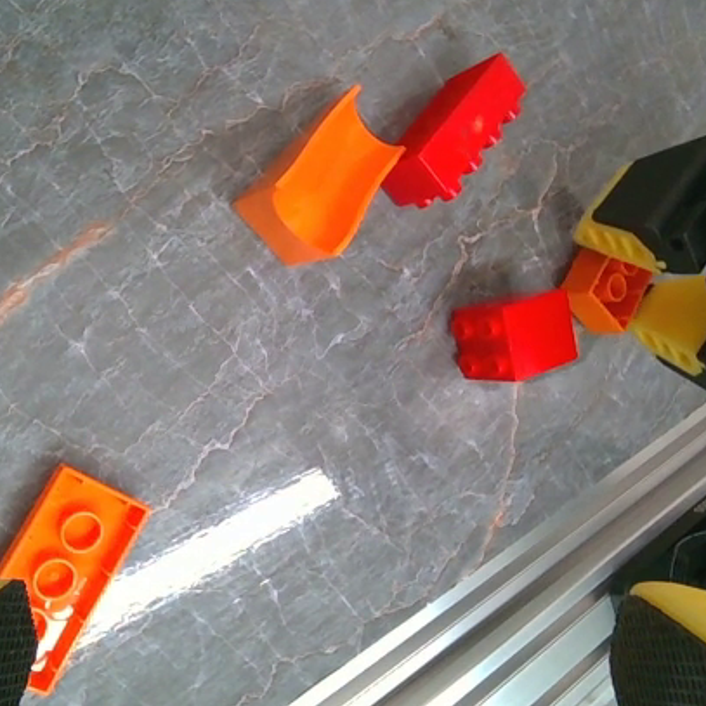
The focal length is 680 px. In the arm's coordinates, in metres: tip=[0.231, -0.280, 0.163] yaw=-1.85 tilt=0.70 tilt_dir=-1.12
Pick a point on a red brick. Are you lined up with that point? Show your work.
Red brick: pixel (514, 333)
Spot straight below the gripper: (90, 471)
Offset right in the image ~ 0.161 m
Offset up in the image ~ 0.043 m
Image right, in the arm's axes = (cos(yaw), sin(yaw)) = (cos(-1.85), sin(-1.85)) = (-0.276, -0.961)
Image up, in the arm's axes = (-sin(yaw), cos(yaw)) = (0.961, -0.276)
Move = offset right * image right + offset up * image up = 0.161 * (-0.276, -0.961) + 0.043 * (0.961, -0.276) = (-0.003, -0.167) m
Goal = tip + move = (0.231, -0.280) + (-0.003, -0.167) = (0.228, -0.447) m
Distance to move = sqrt((-0.003)**2 + (-0.167)**2) = 0.167 m
Lined up (within 0.02 m)? 0.167 >= 0.02, so no
